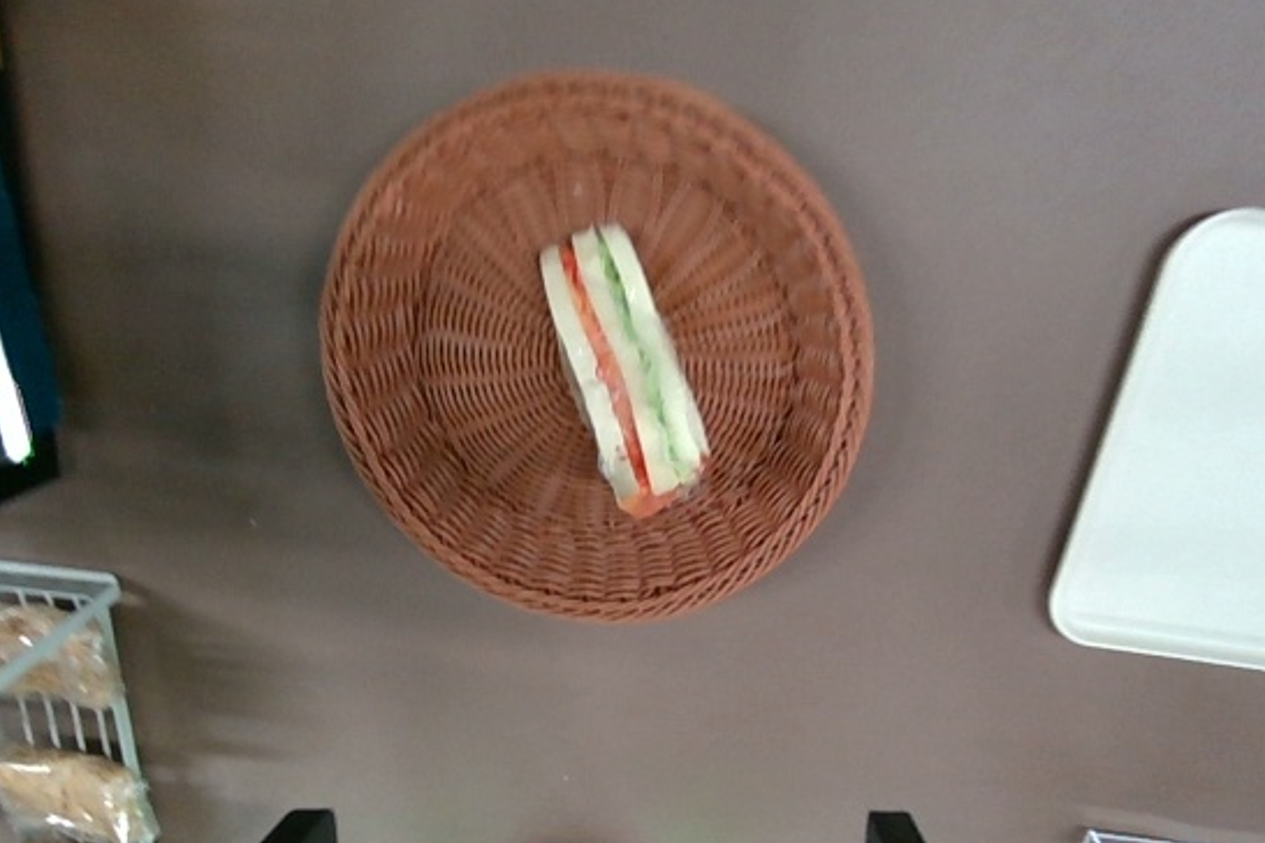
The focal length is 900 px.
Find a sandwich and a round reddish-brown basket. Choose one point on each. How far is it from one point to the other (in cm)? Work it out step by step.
Sandwich: pixel (624, 371), depth ≈ 43.6 cm
Round reddish-brown basket: pixel (439, 480), depth ≈ 53.9 cm
Gap in the image plane ≈ 12.6 cm
Depth gap = 53.9 - 43.6 = 10.3 cm
Total distance = sqrt(gap in the image plane^2 + depth gap^2) = sqrt(12.6^2 + 10.3^2) = 16.3 cm
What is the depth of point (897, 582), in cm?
57.3
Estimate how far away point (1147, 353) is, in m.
0.499
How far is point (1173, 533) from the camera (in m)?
0.544
